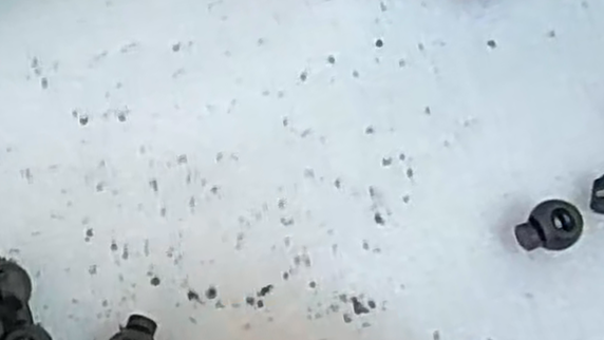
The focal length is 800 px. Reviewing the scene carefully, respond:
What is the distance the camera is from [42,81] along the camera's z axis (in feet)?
0.85

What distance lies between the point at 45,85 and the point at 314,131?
90mm

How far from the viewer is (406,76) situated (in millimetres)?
278

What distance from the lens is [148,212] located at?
24.8cm

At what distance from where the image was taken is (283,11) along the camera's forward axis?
0.28 metres

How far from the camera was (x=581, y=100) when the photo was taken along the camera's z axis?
0.28 metres

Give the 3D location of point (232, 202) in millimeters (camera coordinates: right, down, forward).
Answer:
(-22, 10, 253)

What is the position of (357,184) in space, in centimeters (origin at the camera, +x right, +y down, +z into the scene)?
(1.8, 0.5, 26.0)

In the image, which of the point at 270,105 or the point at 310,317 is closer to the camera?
the point at 310,317

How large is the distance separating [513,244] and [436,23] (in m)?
0.08

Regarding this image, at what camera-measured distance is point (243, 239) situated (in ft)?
0.82

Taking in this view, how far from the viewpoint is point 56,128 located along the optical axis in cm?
25.5

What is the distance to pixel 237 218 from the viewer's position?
25.1 cm

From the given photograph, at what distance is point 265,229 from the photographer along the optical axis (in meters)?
0.25

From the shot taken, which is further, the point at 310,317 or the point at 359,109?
the point at 359,109

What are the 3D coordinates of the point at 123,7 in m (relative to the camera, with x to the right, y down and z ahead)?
(-0.062, -0.056, 0.274)

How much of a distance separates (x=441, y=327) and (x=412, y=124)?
0.223ft

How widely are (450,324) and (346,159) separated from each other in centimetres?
6.1

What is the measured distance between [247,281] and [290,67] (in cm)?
7.6

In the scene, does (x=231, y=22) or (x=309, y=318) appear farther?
(x=231, y=22)

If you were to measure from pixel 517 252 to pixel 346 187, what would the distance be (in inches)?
2.27
